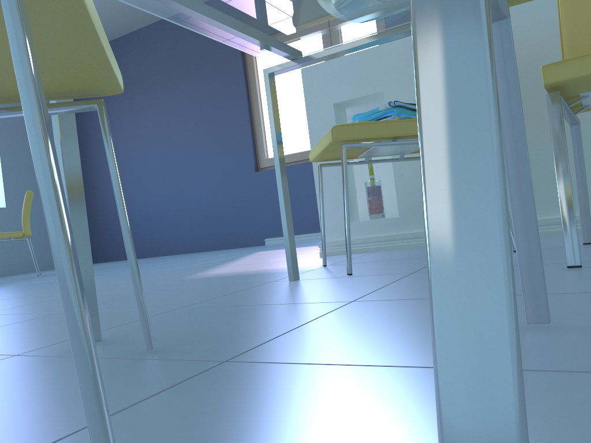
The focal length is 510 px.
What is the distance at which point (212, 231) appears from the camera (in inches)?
206

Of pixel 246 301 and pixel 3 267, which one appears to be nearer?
pixel 246 301

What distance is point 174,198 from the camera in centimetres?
547

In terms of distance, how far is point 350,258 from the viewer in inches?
50.1

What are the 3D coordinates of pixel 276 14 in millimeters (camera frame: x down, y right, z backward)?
(-428, -40, -1058)

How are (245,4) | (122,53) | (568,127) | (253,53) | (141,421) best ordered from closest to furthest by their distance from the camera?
(141,421) < (245,4) < (253,53) < (568,127) < (122,53)

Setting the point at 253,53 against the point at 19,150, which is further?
the point at 19,150

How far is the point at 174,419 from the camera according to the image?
398mm

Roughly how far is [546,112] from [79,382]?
1.78 m

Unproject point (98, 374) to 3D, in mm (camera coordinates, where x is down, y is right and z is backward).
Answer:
(93, -119, -310)

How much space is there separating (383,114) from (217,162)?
390 cm

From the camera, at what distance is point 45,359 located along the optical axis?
0.70 meters

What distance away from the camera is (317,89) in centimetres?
213

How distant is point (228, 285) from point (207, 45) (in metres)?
4.26

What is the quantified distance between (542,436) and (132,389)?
363 millimetres

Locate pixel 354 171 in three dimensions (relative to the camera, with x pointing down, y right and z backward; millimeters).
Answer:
(-232, 272, -2350)

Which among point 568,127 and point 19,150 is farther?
point 19,150

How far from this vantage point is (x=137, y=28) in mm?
5580

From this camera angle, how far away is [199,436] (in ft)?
1.17

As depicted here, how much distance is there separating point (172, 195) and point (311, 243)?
2.13 meters

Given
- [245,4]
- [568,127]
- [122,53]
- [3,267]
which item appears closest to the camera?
[245,4]

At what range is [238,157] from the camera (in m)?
5.02

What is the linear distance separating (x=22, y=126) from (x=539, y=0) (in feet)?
17.8
